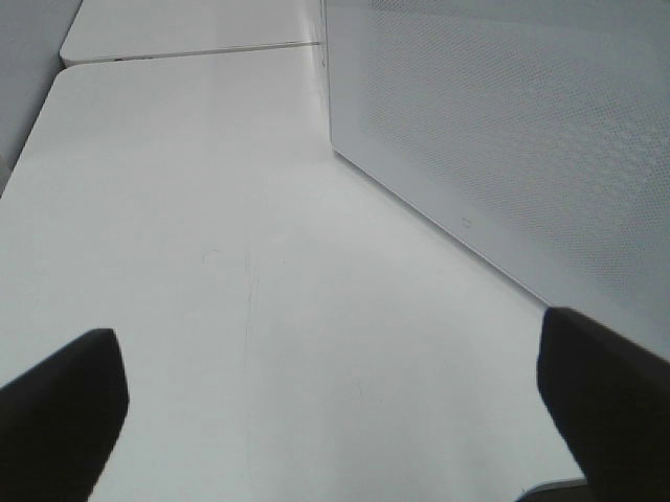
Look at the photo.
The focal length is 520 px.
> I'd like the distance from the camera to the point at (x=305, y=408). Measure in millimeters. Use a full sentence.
The distance between the lens and the point at (x=305, y=408) is 365 mm.
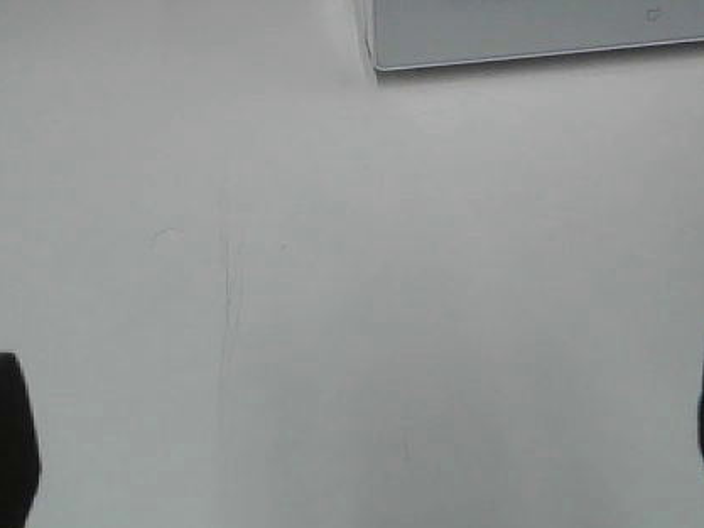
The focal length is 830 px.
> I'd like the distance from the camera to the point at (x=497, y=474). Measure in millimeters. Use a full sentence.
The distance between the lens and the point at (x=497, y=474) is 372 mm.
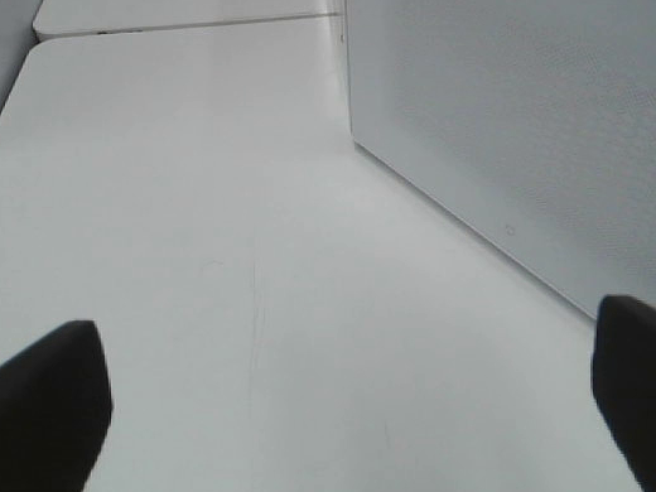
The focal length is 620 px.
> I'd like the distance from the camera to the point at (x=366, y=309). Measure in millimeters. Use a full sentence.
The distance between the lens and the point at (x=366, y=309) is 444 mm.
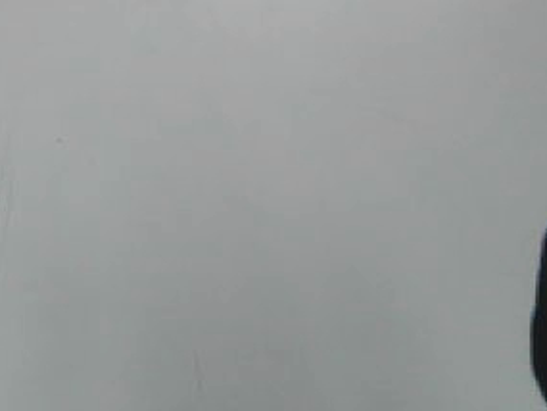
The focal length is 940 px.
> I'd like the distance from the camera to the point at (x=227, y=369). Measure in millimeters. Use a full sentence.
The distance between the lens and the point at (x=227, y=369) is 387 mm.
